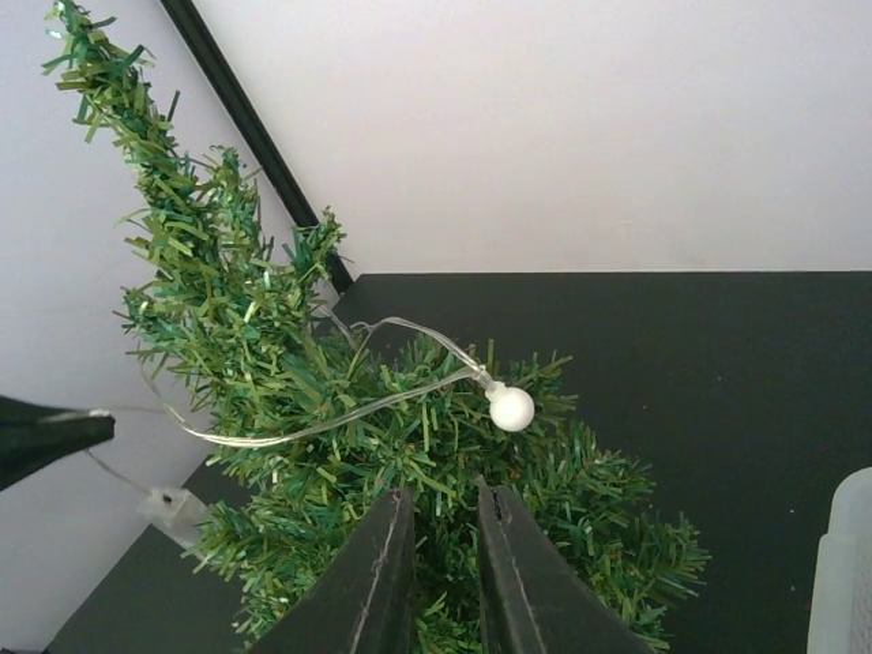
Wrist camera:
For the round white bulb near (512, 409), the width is 0.014 m.
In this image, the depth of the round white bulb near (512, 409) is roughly 0.180 m.
